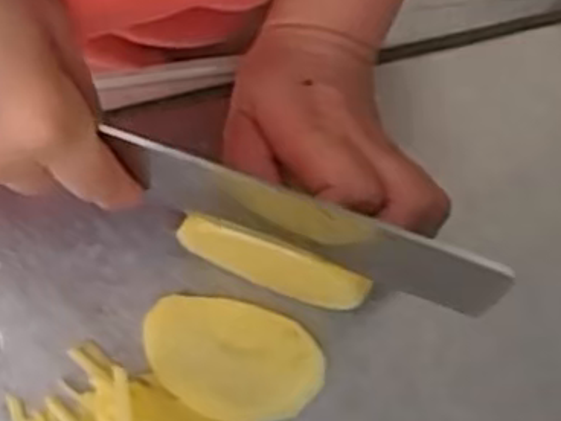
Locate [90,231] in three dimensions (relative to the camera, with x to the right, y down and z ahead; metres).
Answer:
(-0.093, 0.010, 0.453)

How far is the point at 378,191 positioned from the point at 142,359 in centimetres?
13.9

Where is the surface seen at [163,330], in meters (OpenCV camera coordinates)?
(-0.054, 0.056, 0.429)

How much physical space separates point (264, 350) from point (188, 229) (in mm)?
66

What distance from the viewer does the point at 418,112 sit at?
48.1 cm

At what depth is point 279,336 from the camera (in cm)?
43.2

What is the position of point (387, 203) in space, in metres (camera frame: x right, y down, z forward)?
(0.041, -0.002, 0.370)

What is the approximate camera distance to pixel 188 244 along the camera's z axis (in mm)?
426

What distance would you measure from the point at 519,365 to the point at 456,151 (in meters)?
0.109

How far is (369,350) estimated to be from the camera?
0.441 m

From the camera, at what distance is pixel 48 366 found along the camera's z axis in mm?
429

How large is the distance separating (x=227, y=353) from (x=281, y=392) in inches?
1.20

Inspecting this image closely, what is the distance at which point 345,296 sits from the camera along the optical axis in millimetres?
423

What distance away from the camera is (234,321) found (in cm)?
43.5

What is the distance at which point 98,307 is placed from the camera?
439mm

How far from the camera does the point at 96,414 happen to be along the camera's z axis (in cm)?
40.7
